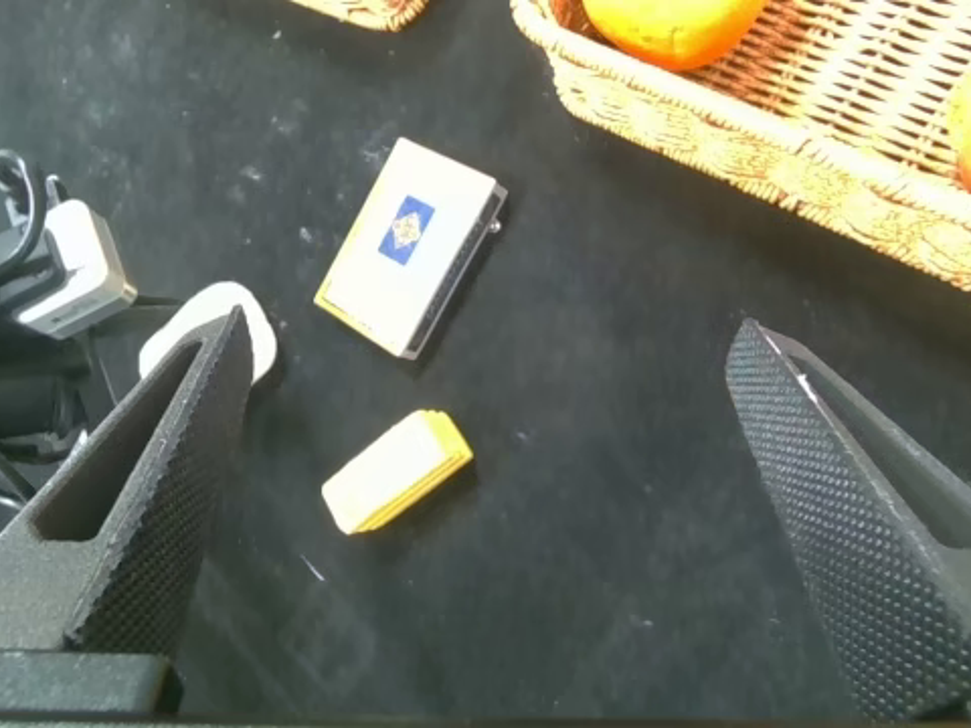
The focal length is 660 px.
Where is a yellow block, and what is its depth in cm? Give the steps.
Pixel: (395, 472)
Endpoints: (334, 519), (455, 425)
Size in the image = √((455 − 334)² + (519 − 425)²) = 153 px
Physical size ≈ 7.2 cm
Depth = focal length × physical size ÷ size in the image = 660 × 7.2 ÷ 153 = 31.1 cm
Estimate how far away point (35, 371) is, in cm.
28.4
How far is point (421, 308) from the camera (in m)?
0.324
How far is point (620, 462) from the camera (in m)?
0.289
